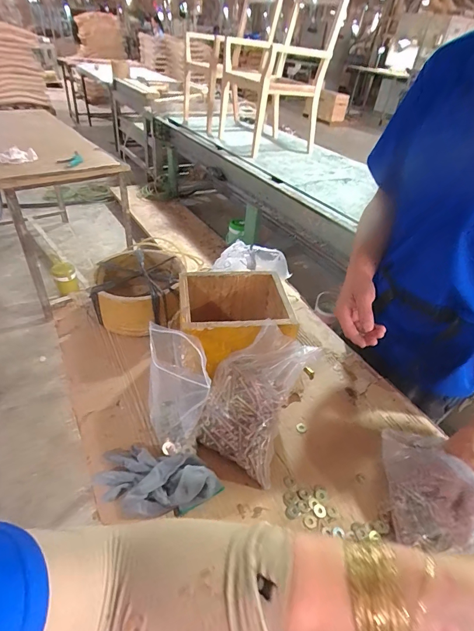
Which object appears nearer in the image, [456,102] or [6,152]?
[456,102]

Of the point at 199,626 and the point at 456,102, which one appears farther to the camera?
the point at 456,102

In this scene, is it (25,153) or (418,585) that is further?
(25,153)

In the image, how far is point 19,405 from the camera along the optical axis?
5.428 ft

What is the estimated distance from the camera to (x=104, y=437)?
2.056 feet

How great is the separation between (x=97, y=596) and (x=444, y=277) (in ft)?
2.13

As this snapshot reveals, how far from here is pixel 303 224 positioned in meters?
2.27

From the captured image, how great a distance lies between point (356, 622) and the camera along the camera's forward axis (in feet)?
0.71

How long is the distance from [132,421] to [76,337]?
0.29m

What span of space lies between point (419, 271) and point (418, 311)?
0.08 m

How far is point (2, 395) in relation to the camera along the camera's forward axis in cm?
167.1

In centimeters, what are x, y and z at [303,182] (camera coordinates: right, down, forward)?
(43.8, -87.8, 236.7)

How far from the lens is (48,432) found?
155.2 centimetres

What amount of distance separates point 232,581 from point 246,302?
61.5cm

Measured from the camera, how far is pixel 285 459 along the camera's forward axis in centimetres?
62.0

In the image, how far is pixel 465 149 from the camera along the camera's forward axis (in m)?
0.58

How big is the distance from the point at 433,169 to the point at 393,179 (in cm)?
11.7

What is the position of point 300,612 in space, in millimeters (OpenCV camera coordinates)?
(40, 185, 222)

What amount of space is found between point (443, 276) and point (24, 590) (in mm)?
679

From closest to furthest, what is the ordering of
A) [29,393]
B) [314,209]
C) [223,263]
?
[223,263] → [29,393] → [314,209]

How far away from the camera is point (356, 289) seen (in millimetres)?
665

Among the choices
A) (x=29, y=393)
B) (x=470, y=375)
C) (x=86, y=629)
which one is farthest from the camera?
(x=29, y=393)

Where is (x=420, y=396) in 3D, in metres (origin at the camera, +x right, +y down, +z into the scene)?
(0.388, 0.173, 0.759)
